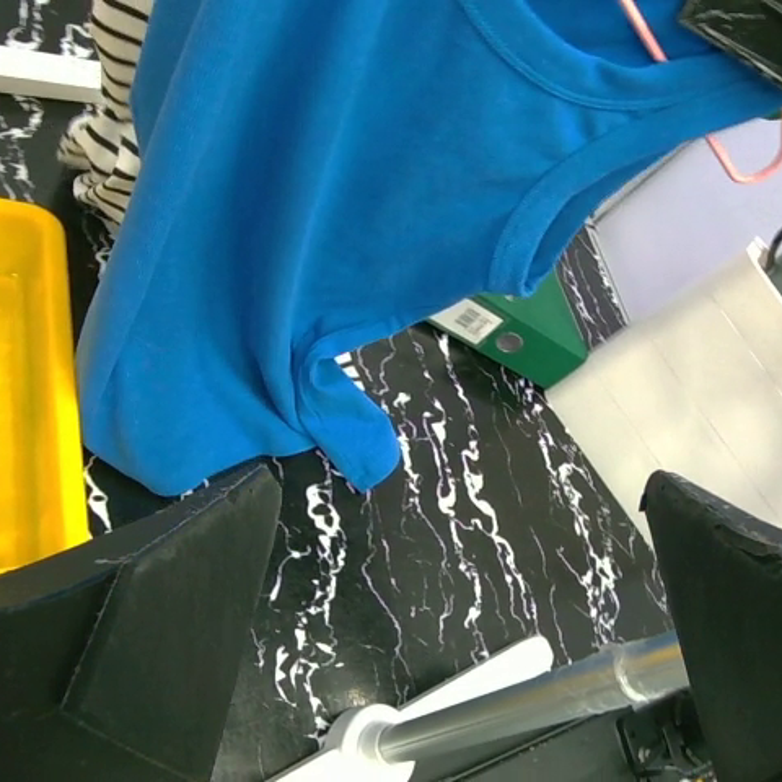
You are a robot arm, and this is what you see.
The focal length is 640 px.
Between the yellow tray at (17,456) and the blue cloth at (364,163), which sits closer to the robot's fingertips? The blue cloth
The blue cloth at (364,163) is the target. Which way does the striped garment at (100,145) have to move in the image to reach it, right or left? Right
in the photo, does the yellow tray at (17,456) have to go down or up to get to the striped garment at (100,145)? Up
